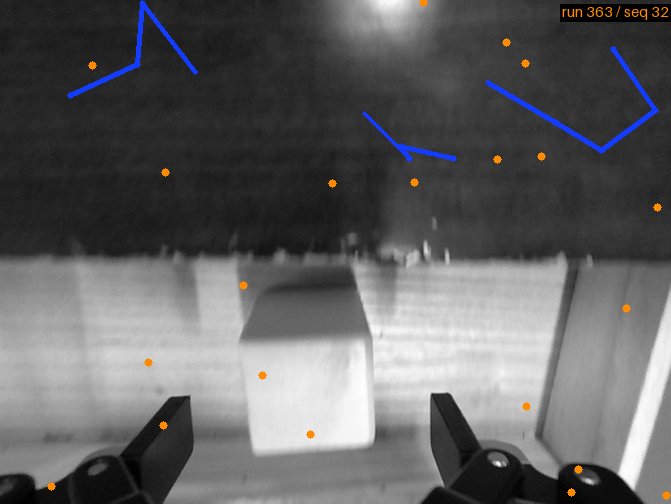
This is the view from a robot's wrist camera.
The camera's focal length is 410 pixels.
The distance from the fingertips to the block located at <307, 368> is 0.024 m.
